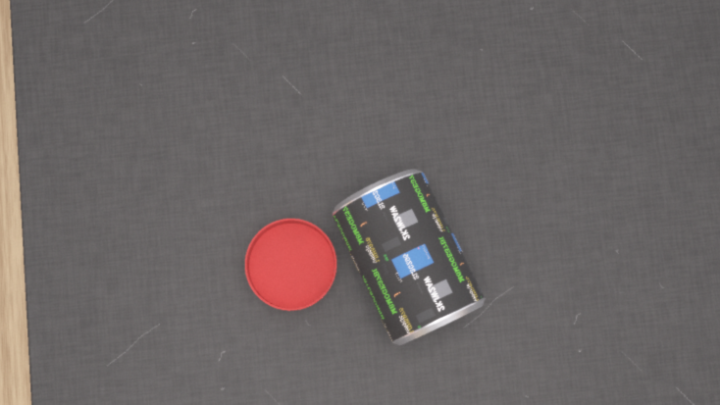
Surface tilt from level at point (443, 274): 23 deg
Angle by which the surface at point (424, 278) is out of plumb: 89 deg
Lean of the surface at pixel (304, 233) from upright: 90 deg
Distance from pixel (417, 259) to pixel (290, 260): 12 cm
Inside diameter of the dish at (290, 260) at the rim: 7 cm
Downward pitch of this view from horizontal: 82 deg
